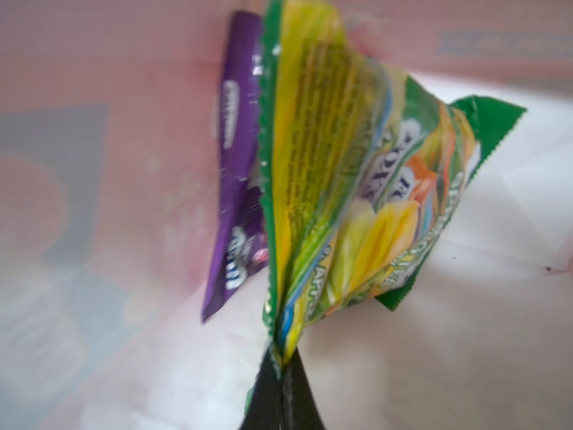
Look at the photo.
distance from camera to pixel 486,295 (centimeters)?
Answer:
17.1 centimeters
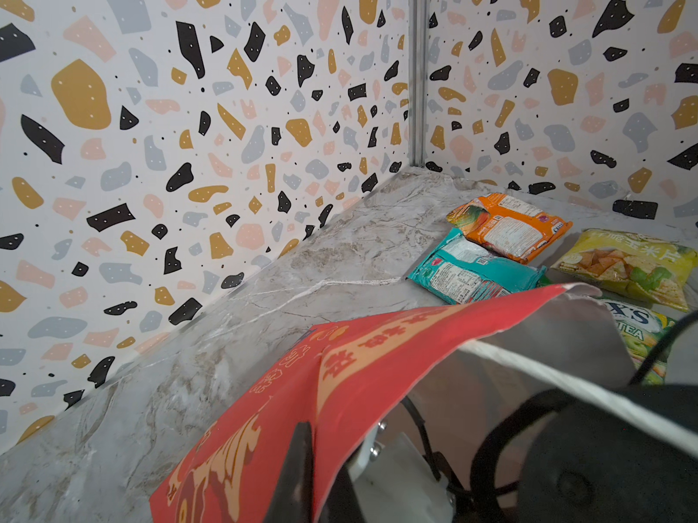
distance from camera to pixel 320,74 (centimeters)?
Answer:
52.7 centimeters
